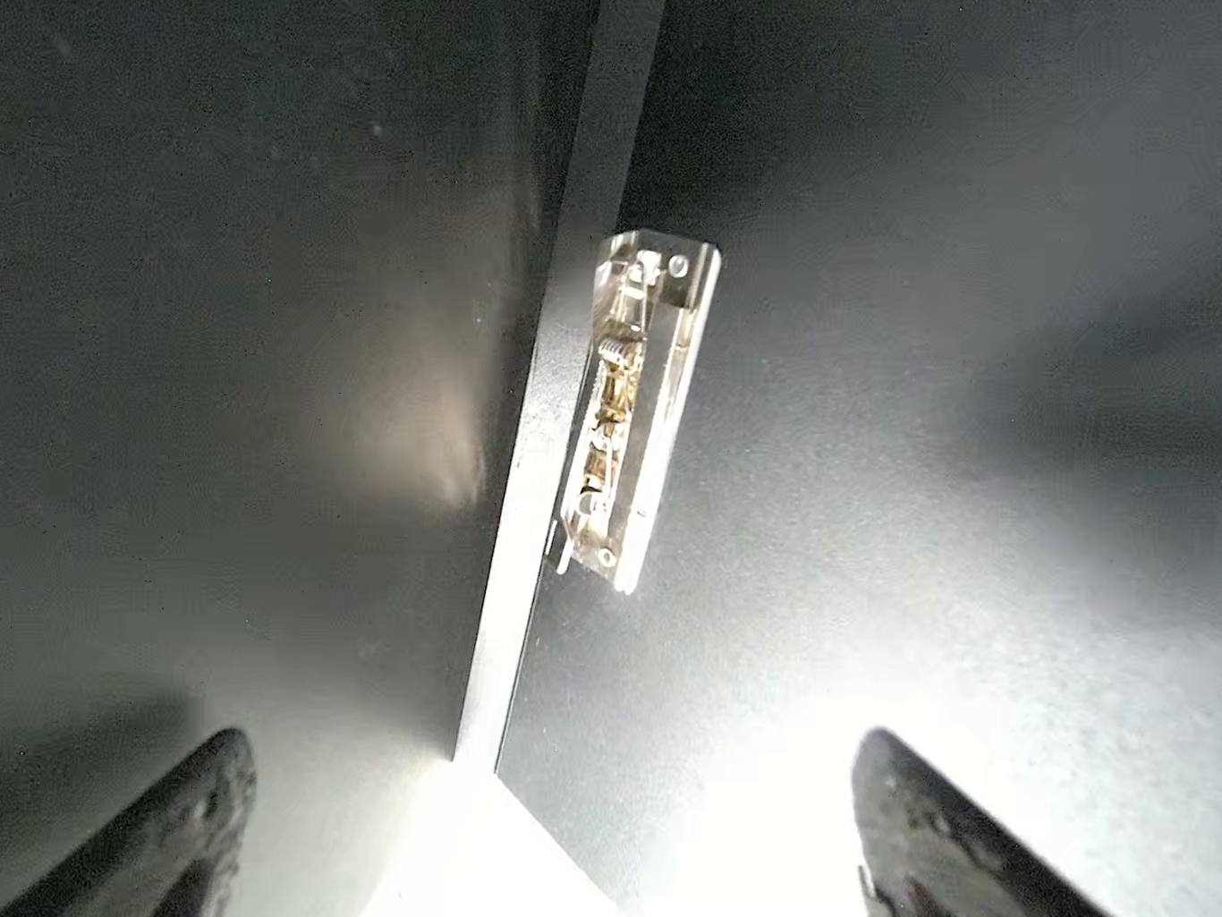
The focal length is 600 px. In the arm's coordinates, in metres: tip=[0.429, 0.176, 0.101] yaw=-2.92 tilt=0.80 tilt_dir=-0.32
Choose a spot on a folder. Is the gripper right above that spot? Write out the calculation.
Folder: at (1031, 549)
Going straight down, the gripper lands at: (763, 604)
Error right in the image ≈ 0.055 m
Error up in the image ≈ 0.024 m
Image right, in the arm's axes = (cos(yaw), sin(yaw)) = (cos(-2.92), sin(-2.92)) = (-0.976, -0.220)
Image up, in the arm's axes = (-sin(yaw), cos(yaw)) = (0.220, -0.976)
Move = error right × image right + error up × image up = 0.055 × (-0.976, -0.220) + 0.024 × (0.220, -0.976) = (-0.048, -0.036) m
Target = tip + move = (0.429, 0.176) + (-0.048, -0.036) = (0.381, 0.140) m
Length of the move = √((-0.048)² + (-0.036)²) = 0.060 m
Lined up (within 0.02 m)? 0.060 ≥ 0.02, so no
